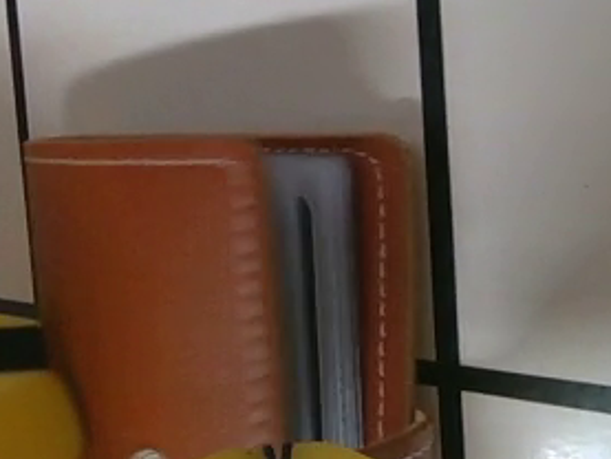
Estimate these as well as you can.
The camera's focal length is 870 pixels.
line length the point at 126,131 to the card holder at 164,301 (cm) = 5.0
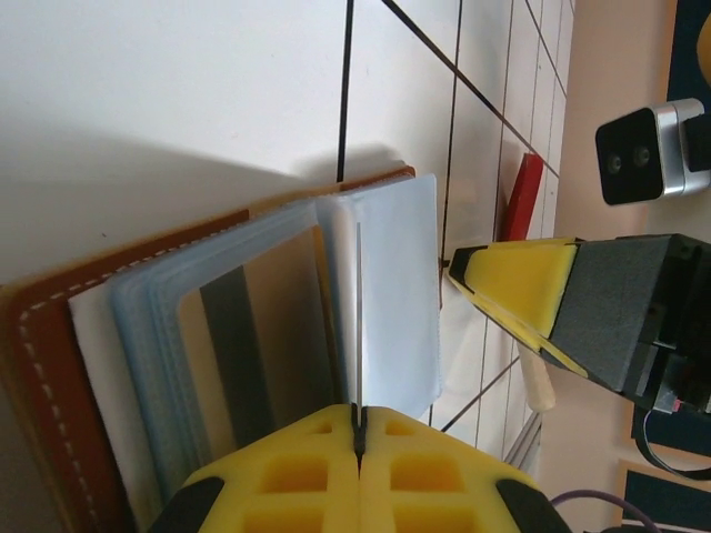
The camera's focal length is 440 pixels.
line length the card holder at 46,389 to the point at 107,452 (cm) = 1.5
